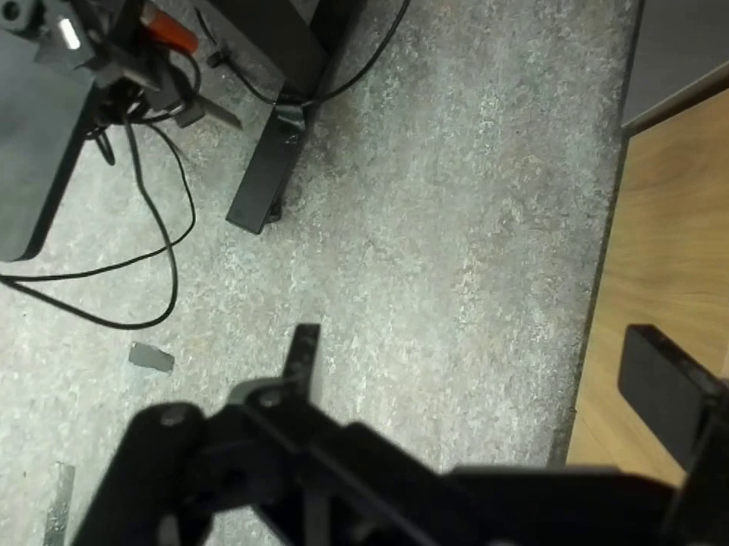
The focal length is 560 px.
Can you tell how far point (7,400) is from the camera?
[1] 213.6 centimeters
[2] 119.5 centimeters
2
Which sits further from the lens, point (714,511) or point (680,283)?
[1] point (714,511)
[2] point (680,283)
2
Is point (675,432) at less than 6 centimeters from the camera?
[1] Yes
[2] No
2
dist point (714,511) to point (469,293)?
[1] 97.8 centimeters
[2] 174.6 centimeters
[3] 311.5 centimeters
1
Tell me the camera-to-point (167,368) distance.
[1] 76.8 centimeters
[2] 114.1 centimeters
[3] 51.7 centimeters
2
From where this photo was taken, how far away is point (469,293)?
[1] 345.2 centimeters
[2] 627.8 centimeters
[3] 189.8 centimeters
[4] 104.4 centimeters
4
